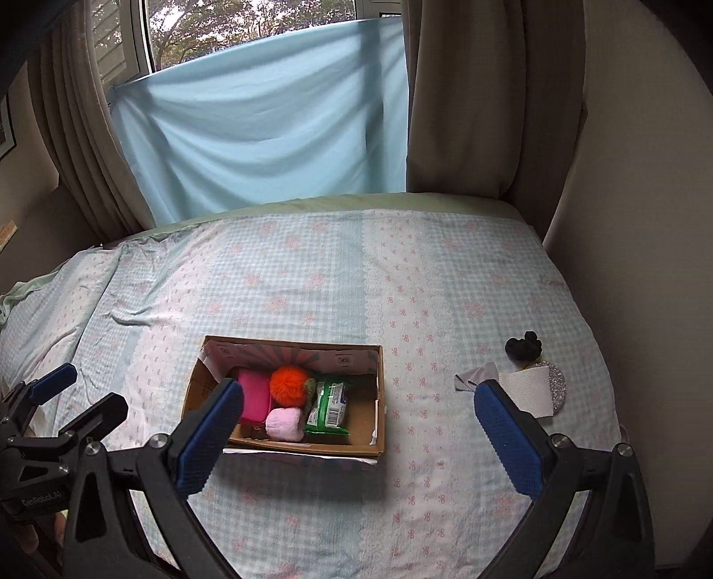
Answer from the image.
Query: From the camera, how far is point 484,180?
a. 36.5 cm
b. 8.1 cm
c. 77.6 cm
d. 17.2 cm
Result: c. 77.6 cm
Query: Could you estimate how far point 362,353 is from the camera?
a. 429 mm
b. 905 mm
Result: a. 429 mm
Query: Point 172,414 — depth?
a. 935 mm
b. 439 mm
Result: b. 439 mm
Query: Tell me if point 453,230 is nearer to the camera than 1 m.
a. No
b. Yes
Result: b. Yes
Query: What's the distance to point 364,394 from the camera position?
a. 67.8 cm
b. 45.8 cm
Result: b. 45.8 cm
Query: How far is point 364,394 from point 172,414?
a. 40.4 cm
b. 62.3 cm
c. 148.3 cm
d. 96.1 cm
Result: a. 40.4 cm
